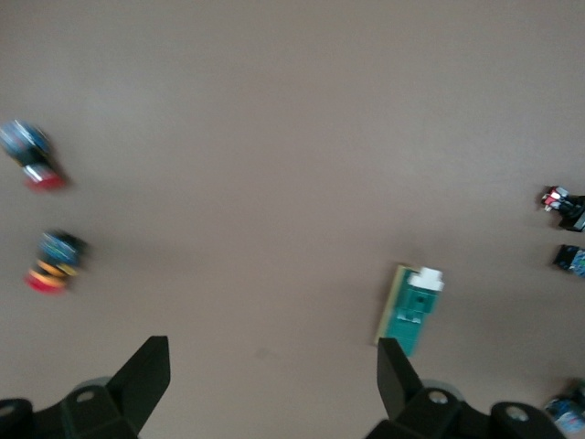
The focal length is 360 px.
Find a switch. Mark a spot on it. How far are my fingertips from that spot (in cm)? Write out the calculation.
Where the fingertips would meet: pixel (273, 357), depth: about 16.4 cm
Switch: pixel (410, 308), depth: about 46.0 cm
Ahead = object depth - fingertip depth = 46.0 - 16.4 = 29.6 cm
Right of the fingertips: about 16.1 cm
Down from the fingertips: about 4.9 cm
Straight-line distance = sqrt(ahead^2 + right^2 + down^2) = sqrt(29.6^2 + 16.1^2 + 4.9^2) = 34.0 cm
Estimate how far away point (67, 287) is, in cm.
47.7
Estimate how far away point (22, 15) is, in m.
0.43
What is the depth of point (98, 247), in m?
0.47
